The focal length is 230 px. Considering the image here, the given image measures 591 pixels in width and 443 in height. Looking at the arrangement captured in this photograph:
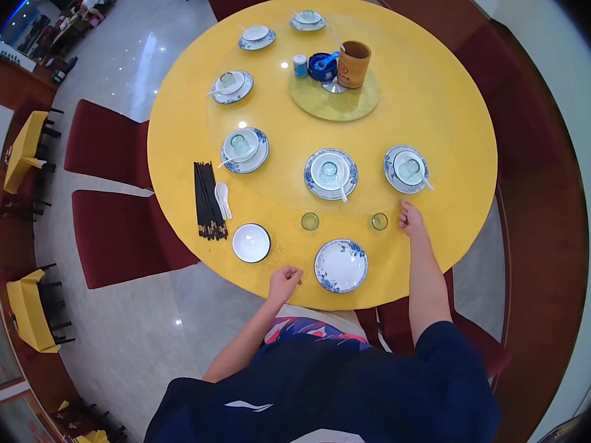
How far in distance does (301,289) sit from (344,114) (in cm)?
58.9

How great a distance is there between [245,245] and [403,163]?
553 mm

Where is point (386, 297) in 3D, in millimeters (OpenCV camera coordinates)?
(306, 253, 685)

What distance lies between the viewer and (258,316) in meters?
0.49

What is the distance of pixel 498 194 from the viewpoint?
4.356 ft

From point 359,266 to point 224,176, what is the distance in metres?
0.53

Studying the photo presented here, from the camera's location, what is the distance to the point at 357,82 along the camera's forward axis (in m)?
0.67

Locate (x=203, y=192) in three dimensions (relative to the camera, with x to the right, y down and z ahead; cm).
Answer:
(-31.6, -10.1, 73.4)

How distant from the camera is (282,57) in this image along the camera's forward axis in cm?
73.7

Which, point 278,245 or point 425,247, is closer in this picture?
point 425,247

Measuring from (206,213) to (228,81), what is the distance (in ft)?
1.61

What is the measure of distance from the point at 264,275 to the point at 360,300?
1.057 feet

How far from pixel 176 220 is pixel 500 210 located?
229.6 cm

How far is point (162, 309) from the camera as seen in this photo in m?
1.49

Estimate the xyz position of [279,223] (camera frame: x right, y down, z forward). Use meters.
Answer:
(-0.052, 0.006, 0.714)

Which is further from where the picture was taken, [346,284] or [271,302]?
[346,284]

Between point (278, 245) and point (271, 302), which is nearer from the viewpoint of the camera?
point (271, 302)

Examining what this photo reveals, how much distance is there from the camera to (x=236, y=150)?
2.170 feet

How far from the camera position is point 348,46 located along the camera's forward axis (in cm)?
53.9

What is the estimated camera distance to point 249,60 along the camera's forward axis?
2.435 feet

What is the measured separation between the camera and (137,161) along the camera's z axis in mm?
993
